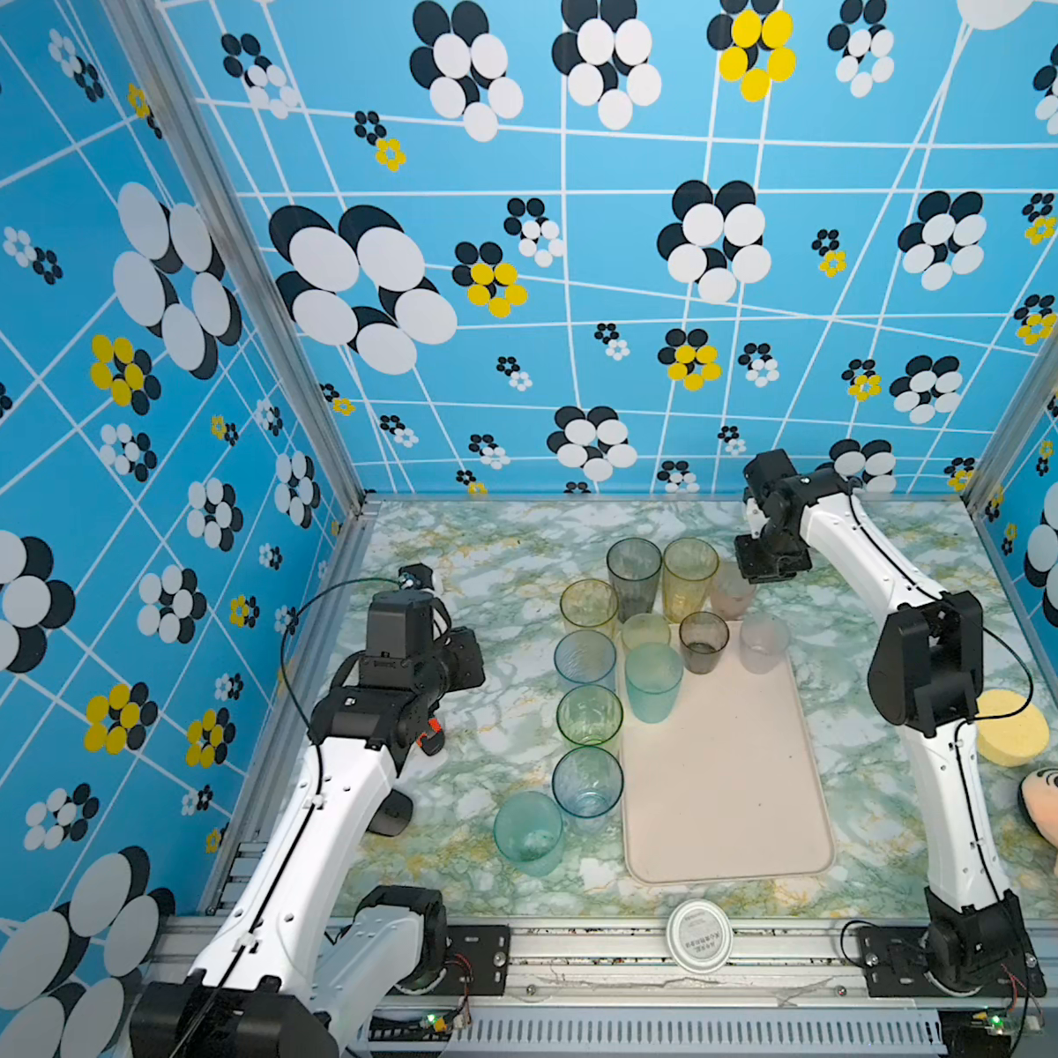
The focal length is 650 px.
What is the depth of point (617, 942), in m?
0.785
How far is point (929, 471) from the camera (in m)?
1.225
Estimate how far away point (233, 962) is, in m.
0.402
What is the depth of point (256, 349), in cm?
95.8
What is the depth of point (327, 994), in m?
0.495
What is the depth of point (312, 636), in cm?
109.5
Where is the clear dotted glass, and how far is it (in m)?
(762, 640), 1.009 m
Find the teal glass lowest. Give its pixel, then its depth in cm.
(530, 830), 84.3 cm
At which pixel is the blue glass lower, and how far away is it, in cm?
(586, 788), 86.0 cm
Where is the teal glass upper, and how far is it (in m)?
(656, 674), 0.939 m
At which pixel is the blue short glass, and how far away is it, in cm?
(582, 656), 92.9 cm
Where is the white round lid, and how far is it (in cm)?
(700, 940), 71.3 cm
